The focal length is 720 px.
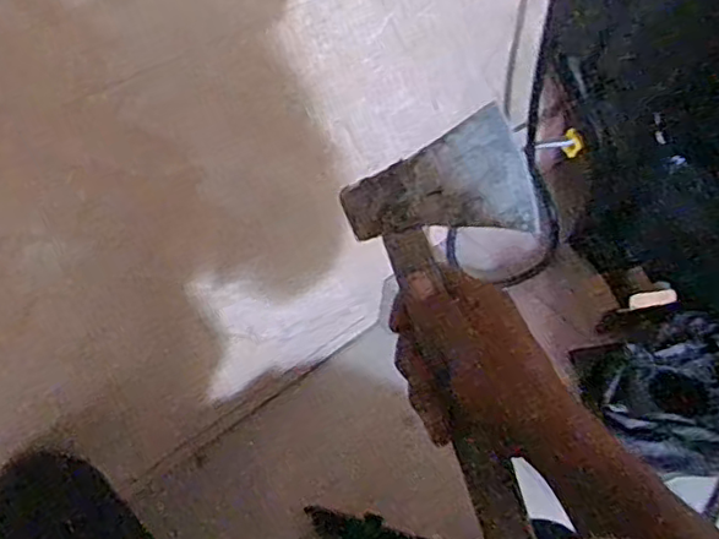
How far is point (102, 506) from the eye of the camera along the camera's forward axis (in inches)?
28.55

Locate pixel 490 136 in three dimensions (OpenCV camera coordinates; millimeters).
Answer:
(76, -77, 420)

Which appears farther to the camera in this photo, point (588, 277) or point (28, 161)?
point (588, 277)

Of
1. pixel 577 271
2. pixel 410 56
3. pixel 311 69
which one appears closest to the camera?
pixel 311 69

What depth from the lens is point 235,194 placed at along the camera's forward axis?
697 mm

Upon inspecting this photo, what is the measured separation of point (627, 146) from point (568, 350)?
303mm

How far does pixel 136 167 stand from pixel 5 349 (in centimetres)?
20.6

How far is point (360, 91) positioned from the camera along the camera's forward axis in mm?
732

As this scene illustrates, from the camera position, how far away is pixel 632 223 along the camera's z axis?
1109 mm

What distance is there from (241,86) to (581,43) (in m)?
0.54

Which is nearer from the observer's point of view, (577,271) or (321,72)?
(321,72)

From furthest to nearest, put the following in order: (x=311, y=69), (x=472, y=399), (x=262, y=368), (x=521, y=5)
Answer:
(x=262, y=368), (x=521, y=5), (x=311, y=69), (x=472, y=399)

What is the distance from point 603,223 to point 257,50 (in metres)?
0.71

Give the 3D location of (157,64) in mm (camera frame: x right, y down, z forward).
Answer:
(-151, -153, 536)

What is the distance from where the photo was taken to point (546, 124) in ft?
3.48

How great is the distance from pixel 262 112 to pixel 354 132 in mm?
138

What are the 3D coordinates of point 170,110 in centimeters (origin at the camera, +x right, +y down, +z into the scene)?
(-15.2, -12.8, 57.8)

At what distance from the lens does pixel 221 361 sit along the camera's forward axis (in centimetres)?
91.9

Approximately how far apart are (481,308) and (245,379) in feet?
1.91

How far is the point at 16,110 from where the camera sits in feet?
1.55

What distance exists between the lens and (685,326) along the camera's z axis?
3.301ft

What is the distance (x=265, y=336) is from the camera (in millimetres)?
948

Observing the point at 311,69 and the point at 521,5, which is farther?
the point at 521,5
